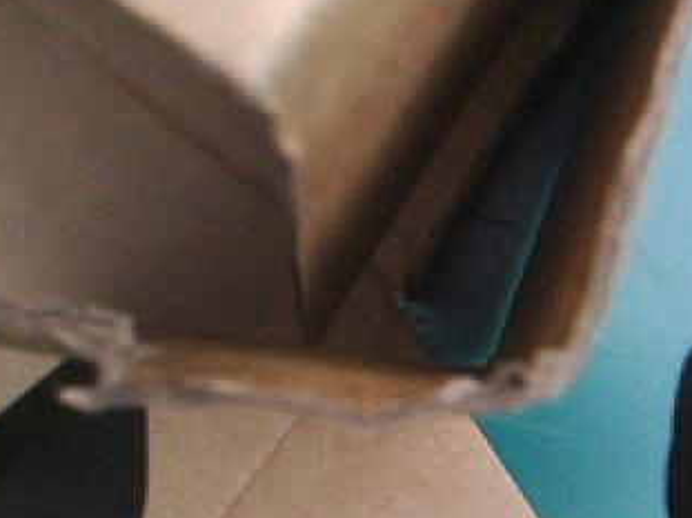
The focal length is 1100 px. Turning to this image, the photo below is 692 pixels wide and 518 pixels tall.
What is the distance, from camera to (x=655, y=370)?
24.4 centimetres

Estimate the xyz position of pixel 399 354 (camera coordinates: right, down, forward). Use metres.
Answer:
(0.012, 0.021, 0.249)

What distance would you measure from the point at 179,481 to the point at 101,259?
52 millimetres

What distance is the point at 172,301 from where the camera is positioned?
254mm

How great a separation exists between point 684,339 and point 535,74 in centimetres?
6.8

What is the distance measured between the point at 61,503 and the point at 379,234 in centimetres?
14.4

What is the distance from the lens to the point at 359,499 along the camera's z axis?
24.7 cm

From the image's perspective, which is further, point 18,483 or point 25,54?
point 25,54

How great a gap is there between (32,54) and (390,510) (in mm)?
133

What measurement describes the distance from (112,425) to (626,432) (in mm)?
158

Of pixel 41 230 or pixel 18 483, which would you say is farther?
pixel 41 230

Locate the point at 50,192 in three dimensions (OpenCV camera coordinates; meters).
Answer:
(-0.068, -0.016, 0.258)

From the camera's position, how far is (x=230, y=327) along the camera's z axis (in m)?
0.25

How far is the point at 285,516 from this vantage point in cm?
24.9

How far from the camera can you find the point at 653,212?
0.24 metres

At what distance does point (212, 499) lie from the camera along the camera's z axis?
0.25 metres

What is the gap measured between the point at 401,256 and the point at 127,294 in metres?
0.06

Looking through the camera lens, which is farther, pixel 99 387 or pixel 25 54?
pixel 25 54

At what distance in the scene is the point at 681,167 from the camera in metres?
0.24

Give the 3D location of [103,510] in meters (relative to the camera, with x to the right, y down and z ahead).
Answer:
(-0.023, 0.024, 0.111)

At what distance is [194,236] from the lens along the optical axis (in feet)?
0.83
